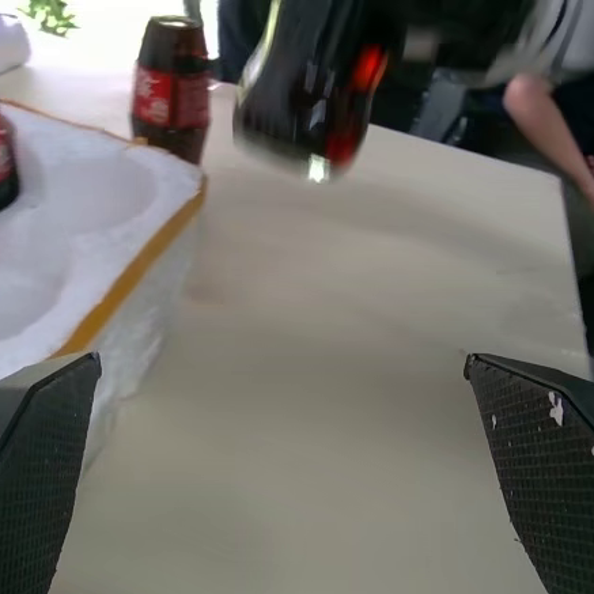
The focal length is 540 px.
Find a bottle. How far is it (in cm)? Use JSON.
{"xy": [173, 75], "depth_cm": 33.4}
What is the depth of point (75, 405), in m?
0.090
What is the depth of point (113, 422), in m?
0.262
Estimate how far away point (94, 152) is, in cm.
26.4
